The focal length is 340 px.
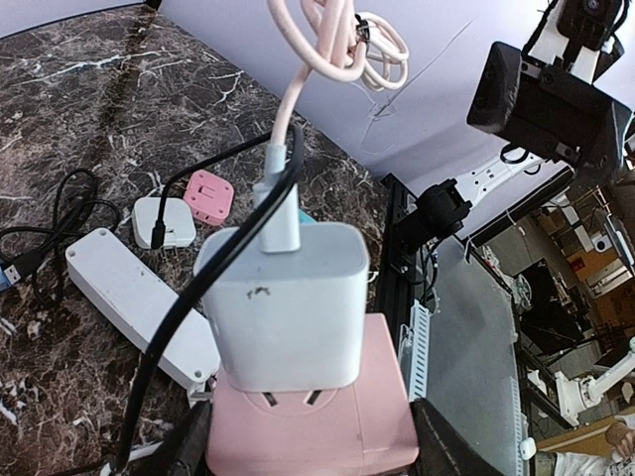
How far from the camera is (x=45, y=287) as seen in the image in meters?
0.231

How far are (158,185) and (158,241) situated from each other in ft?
0.292

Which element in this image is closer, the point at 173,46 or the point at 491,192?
the point at 173,46

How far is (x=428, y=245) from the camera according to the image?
666 millimetres

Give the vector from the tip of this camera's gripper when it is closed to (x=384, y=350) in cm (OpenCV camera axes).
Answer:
(2.2, -1.8, 1.2)

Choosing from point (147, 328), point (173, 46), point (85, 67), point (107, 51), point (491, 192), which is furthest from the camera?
point (491, 192)

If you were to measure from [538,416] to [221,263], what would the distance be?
0.966 metres

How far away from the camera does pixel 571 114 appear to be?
17.8 centimetres

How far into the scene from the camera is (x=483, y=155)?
70.5 cm

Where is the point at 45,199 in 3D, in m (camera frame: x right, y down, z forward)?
(-0.261, -0.039, 0.266)

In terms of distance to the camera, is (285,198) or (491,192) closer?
(285,198)

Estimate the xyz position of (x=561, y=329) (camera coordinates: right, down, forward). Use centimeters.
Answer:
(255.3, 91.4, 271.6)

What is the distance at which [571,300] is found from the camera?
9.298ft

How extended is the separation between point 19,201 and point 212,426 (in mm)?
314

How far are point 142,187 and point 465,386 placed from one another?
591mm

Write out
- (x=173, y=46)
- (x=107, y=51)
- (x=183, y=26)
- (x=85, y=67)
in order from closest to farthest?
(x=85, y=67) < (x=107, y=51) < (x=173, y=46) < (x=183, y=26)

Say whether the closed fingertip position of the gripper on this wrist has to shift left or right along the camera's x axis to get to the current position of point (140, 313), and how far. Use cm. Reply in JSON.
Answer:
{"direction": "left", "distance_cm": 13.4}

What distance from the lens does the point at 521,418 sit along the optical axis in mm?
595

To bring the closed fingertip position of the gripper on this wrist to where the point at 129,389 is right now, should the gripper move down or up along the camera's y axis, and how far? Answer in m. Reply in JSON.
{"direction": "down", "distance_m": 0.070}

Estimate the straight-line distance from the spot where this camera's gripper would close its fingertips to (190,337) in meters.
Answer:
0.191

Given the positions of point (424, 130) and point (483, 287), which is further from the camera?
point (483, 287)

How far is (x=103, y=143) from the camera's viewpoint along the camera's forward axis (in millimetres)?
345

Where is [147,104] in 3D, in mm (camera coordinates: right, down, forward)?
(-230, -192, 421)

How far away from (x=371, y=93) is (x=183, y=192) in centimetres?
49.3

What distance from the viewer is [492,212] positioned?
77.7 cm

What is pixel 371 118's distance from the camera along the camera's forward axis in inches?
28.51

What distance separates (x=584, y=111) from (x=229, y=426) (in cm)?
27.0
